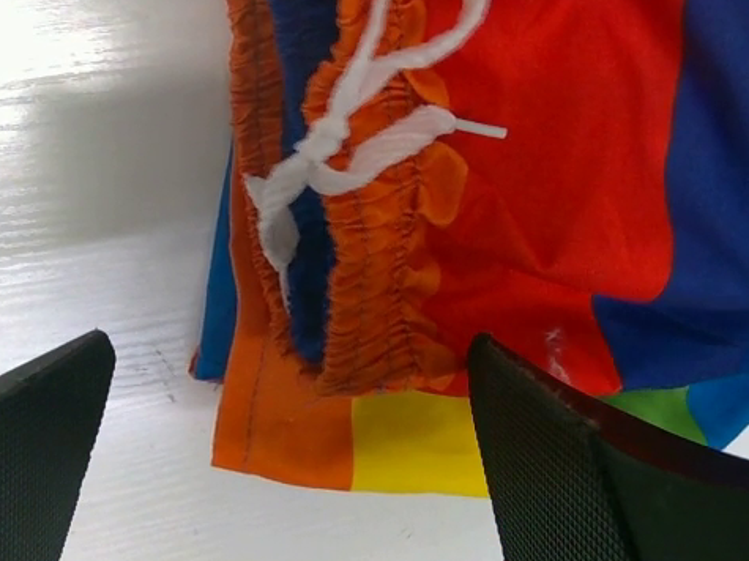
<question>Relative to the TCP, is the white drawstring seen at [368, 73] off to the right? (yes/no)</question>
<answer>yes</answer>
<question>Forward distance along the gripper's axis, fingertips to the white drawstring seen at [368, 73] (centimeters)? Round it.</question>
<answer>For the fingertips to be even with the white drawstring seen at [368, 73], the arm must advance 3 cm.</answer>
